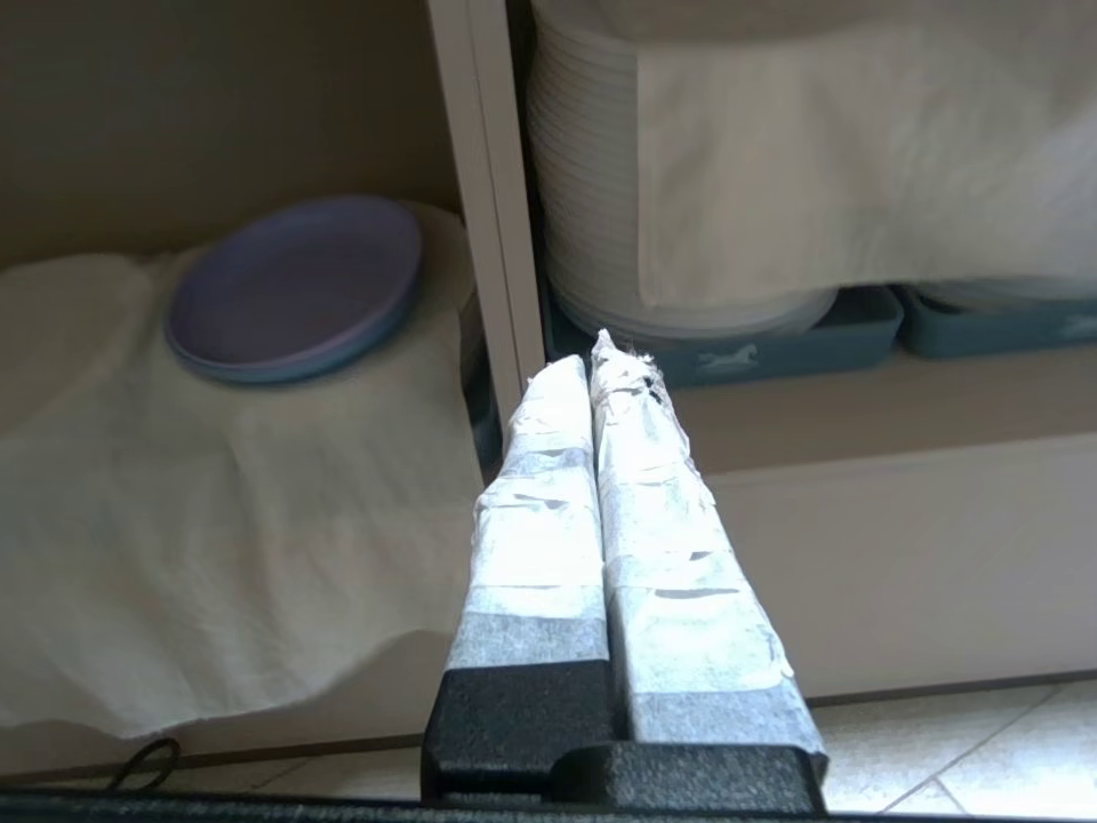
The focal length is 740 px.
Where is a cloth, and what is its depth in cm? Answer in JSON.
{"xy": [121, 544], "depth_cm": 49.8}
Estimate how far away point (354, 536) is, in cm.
50.4
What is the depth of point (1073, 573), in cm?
58.7
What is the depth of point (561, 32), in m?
0.413
